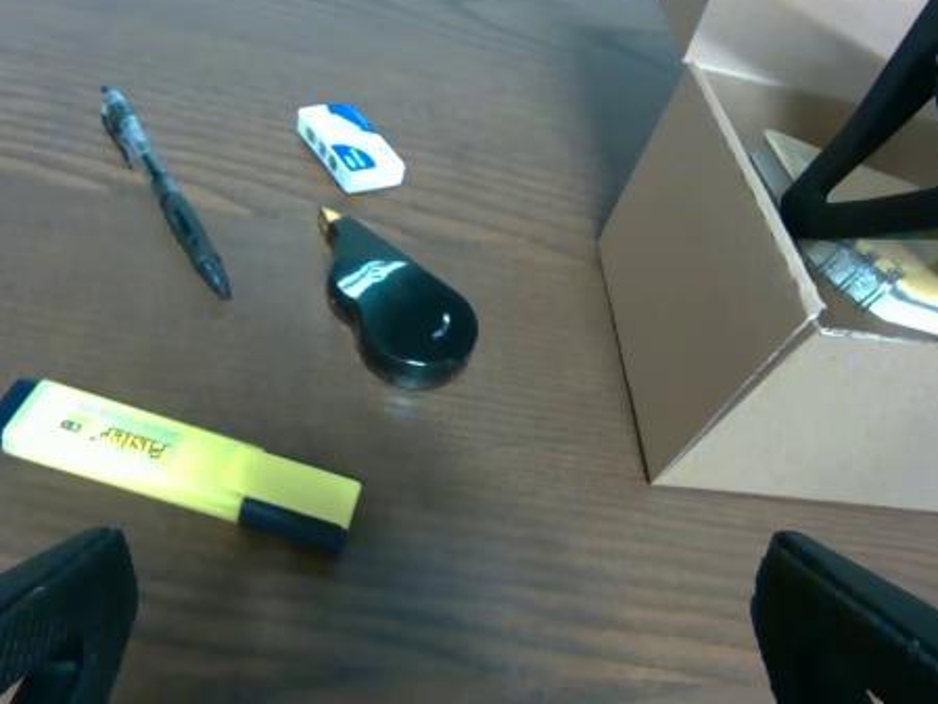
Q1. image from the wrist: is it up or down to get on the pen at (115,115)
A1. Up

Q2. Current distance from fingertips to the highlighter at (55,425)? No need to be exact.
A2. ~16cm

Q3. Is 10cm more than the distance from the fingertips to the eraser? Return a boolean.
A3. False

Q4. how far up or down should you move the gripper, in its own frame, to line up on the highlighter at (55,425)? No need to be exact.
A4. 4cm down

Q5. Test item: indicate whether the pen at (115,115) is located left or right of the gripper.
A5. Left

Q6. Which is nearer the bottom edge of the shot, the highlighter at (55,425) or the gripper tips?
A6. The gripper tips

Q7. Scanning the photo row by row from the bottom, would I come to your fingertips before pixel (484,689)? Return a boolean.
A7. False

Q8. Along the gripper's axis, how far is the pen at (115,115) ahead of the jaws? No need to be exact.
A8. ~25cm

